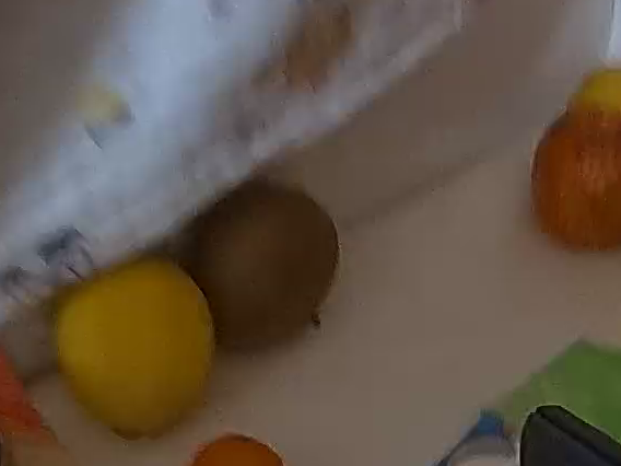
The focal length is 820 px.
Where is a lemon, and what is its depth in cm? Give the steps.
Position in the image: (133, 345)
Edge pixels: (102, 273), (176, 425)
Span in the image = √((176 − 102)² + (425 − 273)²) = 169 px
True span ≈ 5.9 cm
Distance from the camera = focal length × true span / span in the image = 820 × 5.9 / 169 = 28.6 cm
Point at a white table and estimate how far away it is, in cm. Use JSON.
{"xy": [425, 295], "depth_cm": 34.4}
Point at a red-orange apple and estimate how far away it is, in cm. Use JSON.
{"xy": [595, 181], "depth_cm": 33.7}
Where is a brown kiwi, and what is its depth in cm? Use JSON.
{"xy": [267, 265], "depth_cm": 29.9}
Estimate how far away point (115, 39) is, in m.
0.235
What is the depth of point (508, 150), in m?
0.413
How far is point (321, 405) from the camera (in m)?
0.300
